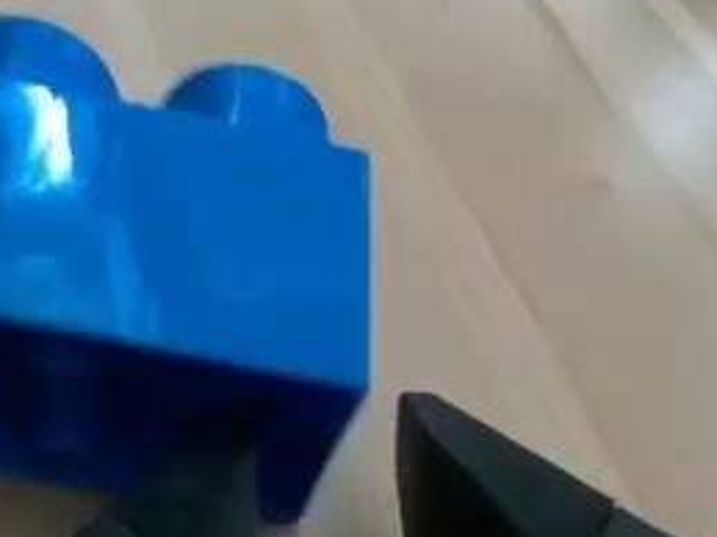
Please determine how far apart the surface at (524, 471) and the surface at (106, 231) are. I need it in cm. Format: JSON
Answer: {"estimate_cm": 4.9}
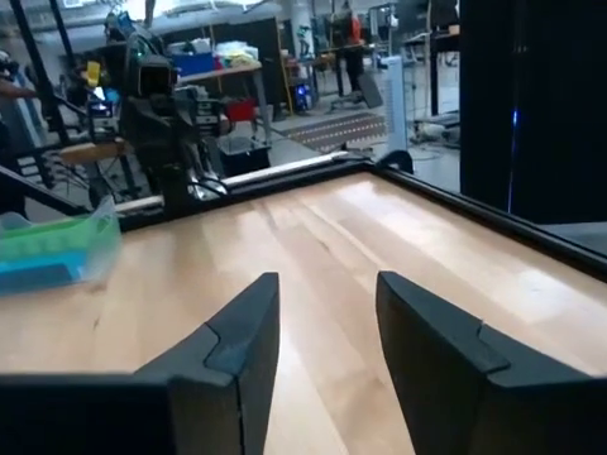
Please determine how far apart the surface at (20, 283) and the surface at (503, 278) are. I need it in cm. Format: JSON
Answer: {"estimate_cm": 58.3}
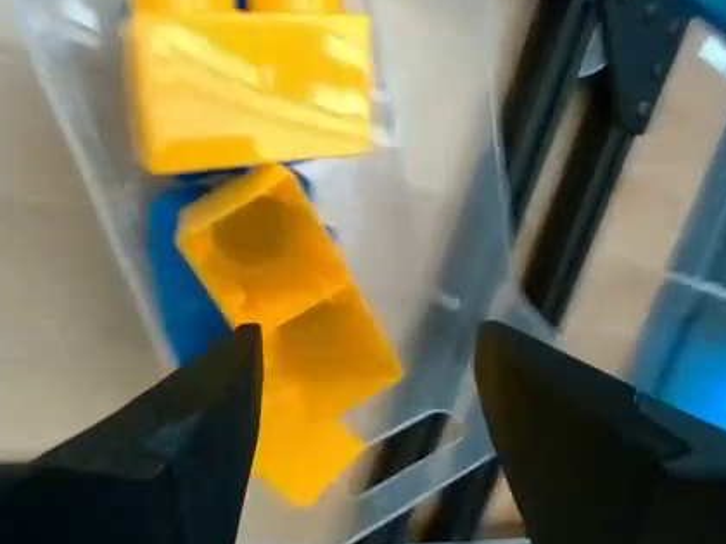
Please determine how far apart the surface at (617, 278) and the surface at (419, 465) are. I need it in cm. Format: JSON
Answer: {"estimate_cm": 16.6}
